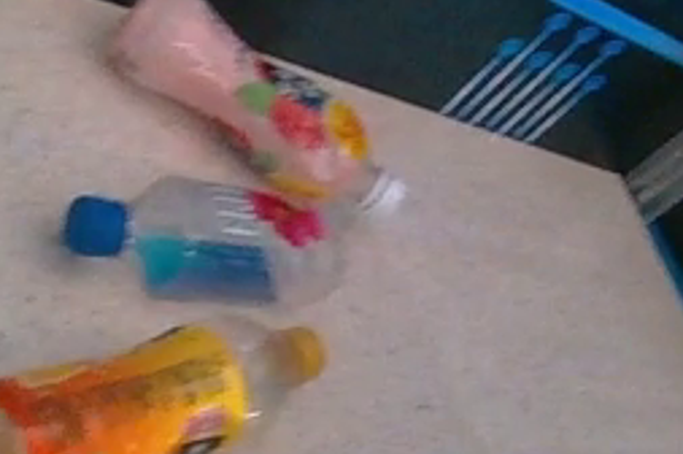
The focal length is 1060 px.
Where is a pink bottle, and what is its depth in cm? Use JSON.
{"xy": [290, 128], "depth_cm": 64.9}
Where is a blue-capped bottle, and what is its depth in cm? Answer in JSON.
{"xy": [206, 241], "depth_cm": 54.6}
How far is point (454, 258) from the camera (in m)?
0.78
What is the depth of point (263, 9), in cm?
74.7
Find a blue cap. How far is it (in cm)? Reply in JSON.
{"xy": [98, 222], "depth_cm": 52.1}
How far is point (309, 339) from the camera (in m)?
0.56
